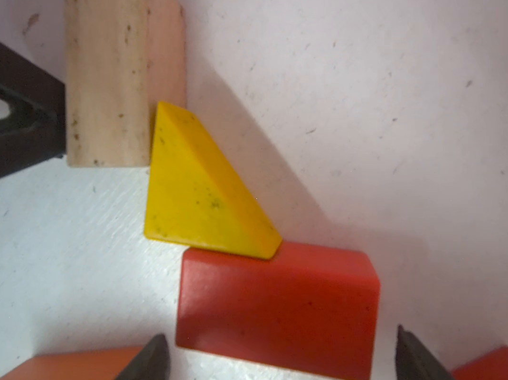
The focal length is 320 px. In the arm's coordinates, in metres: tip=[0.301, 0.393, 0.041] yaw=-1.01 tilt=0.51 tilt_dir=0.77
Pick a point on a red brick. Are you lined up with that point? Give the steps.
Red brick: pixel (278, 309)
Spot straight below the gripper: (289, 351)
Offset right in the picture ≈ -0.003 m
Offset up in the picture ≈ 0.012 m
Picture right, in the arm's axes = (cos(yaw), sin(yaw)) = (cos(-1.01), sin(-1.01)) = (0.532, -0.847)
Picture up, in the arm's axes = (-sin(yaw), cos(yaw)) = (0.847, 0.532)
Move = offset right * picture right + offset up * picture up = -0.003 * (0.532, -0.847) + 0.012 * (0.847, 0.532) = (0.009, 0.009) m
Goal = tip + move = (0.301, 0.393) + (0.009, 0.009) = (0.310, 0.402) m
Distance to move = sqrt(0.009^2 + 0.009^2) = 0.013 m
Lined up (within 0.02 m)? 0.013 < 0.02, so yes
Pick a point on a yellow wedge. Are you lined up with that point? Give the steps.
Yellow wedge: pixel (200, 190)
Spot straight below the gripper: (289, 351)
Offset right in the picture ≈ -0.028 m
Offset up in the picture ≈ 0.045 m
Picture right, in the arm's axes = (cos(yaw), sin(yaw)) = (cos(-1.01), sin(-1.01)) = (0.532, -0.847)
Picture up, in the arm's axes = (-sin(yaw), cos(yaw)) = (0.847, 0.532)
Move = offset right * picture right + offset up * picture up = -0.028 * (0.532, -0.847) + 0.045 * (0.847, 0.532) = (0.023, 0.048) m
Goal = tip + move = (0.301, 0.393) + (0.023, 0.048) = (0.324, 0.441) m
Distance to move = sqrt(0.023^2 + 0.048^2) = 0.053 m
Lined up (within 0.02 m)? 0.053 >= 0.02, so no
